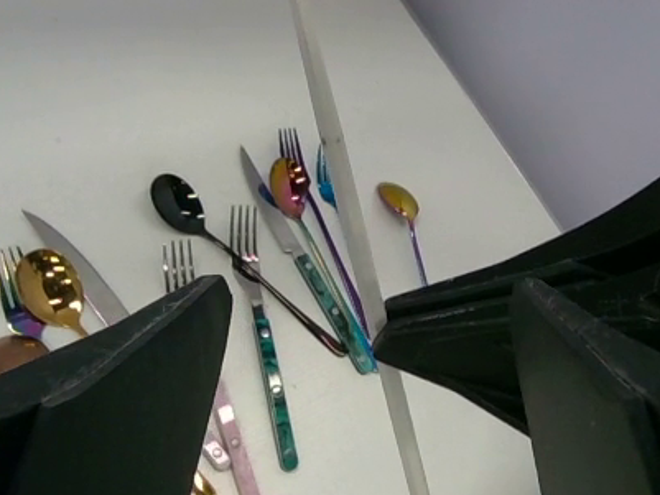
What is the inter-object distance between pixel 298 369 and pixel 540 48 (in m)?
0.492

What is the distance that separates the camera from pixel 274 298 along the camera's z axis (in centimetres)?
54.0

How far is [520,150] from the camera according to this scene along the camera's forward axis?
0.809 m

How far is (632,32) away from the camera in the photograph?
655mm

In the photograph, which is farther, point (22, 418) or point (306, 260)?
point (306, 260)

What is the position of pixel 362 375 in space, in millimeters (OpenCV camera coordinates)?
(28, 106, 539)

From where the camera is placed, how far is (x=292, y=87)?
2.188 feet

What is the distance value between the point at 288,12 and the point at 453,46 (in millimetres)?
244

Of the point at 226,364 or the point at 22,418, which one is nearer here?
the point at 22,418

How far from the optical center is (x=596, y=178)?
2.417 feet

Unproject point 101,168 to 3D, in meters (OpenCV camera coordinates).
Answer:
(-0.182, -0.064, 0.531)

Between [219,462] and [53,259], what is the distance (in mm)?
179

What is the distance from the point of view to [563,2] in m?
0.706

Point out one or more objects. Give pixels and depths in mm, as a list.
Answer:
- gold spoon (46, 283): 447 mm
- glossy black spoon (178, 199): 525 mm
- teal-handled fork (264, 339): 508 mm
- small iridescent spoon (397, 203): 630 mm
- pink-handled fork (223, 426): 466 mm

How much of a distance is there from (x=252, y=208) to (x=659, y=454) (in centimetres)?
51.9

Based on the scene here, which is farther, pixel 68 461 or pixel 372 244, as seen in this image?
pixel 372 244

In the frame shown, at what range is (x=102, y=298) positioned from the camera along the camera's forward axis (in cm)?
47.9

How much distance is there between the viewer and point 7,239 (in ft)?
1.554
